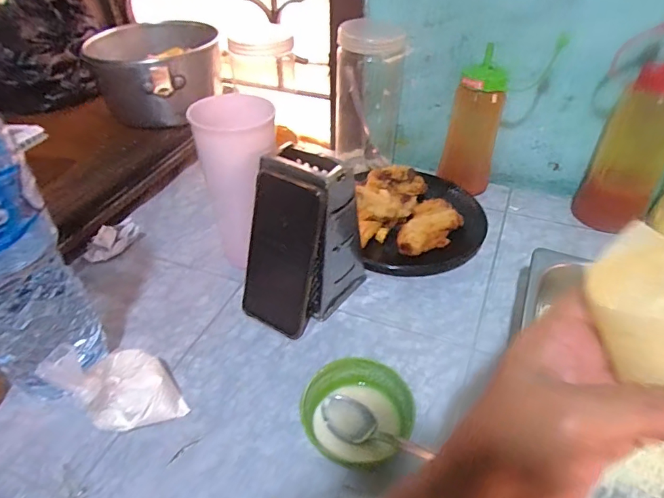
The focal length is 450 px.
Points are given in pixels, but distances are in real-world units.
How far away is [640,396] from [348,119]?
626 millimetres

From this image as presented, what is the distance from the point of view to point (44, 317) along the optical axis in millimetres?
384

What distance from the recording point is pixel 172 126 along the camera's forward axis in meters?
0.69

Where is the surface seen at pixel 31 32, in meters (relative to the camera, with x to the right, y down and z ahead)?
(-0.452, -0.325, 0.682)

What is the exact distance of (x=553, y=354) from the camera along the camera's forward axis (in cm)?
19.6

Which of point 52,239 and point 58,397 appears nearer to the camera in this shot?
point 52,239

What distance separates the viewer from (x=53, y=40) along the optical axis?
716mm

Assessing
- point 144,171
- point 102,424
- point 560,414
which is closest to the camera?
point 560,414

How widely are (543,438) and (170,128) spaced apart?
0.66m

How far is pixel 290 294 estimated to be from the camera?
476 mm

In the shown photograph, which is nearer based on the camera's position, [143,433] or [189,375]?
[143,433]

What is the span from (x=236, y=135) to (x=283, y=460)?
310mm

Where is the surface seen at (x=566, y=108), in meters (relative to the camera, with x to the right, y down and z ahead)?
(0.317, -0.191, 0.615)

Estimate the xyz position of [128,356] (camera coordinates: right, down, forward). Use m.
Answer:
(-0.193, 0.102, 0.430)

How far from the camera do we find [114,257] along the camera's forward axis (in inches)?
22.69

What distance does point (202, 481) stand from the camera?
375mm

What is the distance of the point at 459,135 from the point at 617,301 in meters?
0.48

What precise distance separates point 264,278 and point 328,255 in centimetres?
7.6

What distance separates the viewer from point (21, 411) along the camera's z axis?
423mm

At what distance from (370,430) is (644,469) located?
22.4 centimetres

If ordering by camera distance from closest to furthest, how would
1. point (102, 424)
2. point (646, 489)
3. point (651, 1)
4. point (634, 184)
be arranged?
point (646, 489), point (102, 424), point (651, 1), point (634, 184)

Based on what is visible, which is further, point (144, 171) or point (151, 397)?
point (144, 171)

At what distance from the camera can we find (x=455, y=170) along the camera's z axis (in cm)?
67.6
